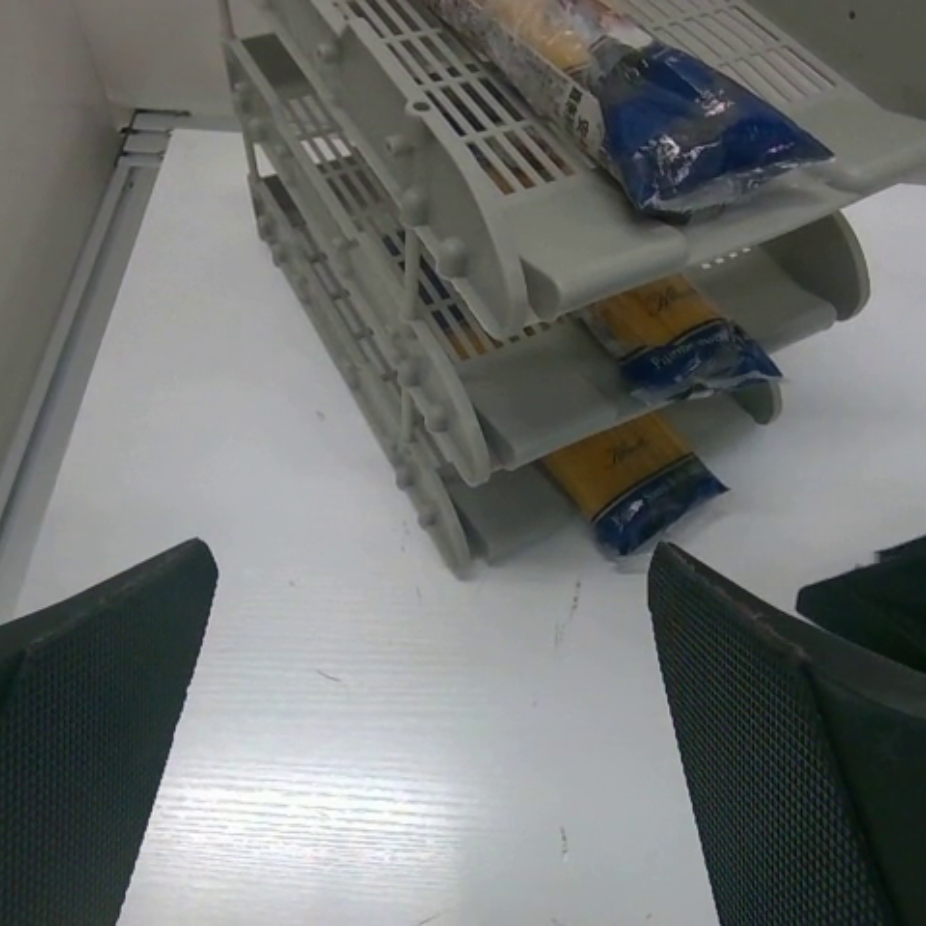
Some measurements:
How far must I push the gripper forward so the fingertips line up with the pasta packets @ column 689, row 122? ~18.5 centimetres
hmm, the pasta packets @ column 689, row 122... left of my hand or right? right
